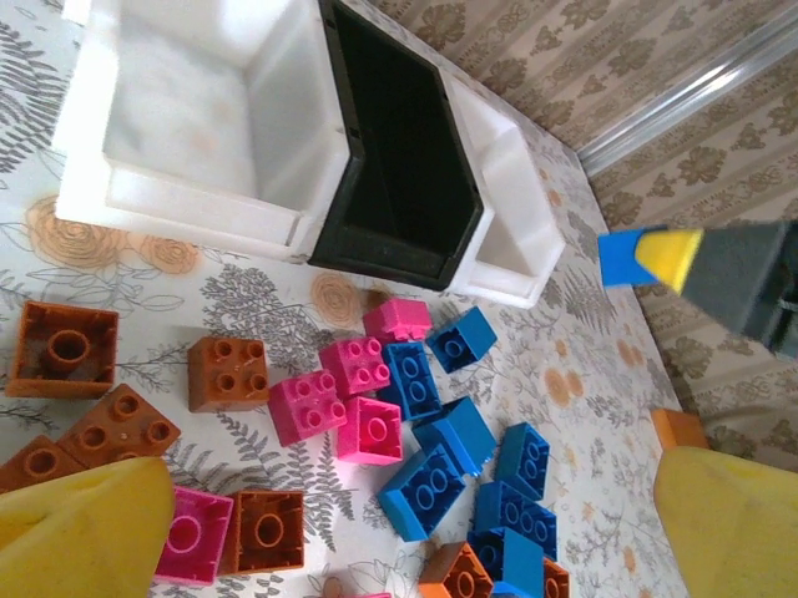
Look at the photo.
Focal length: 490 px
Question: Someone meant to say 'the left one' of the pink brick at <369, 436> and the small orange-brown studded plastic brick at <228, 380>, as the camera sees them, but said 'the right one' by mistake. Which did they intend, the small orange-brown studded plastic brick at <228, 380> or the pink brick at <369, 436>?
Answer: the small orange-brown studded plastic brick

Question: If the pink brick at <369, 436> were stacked directly on top of the small orange-brown studded plastic brick at <228, 380>, which way would the pink brick at <369, 436> have to shift sideways in the image: left or right?
Answer: left

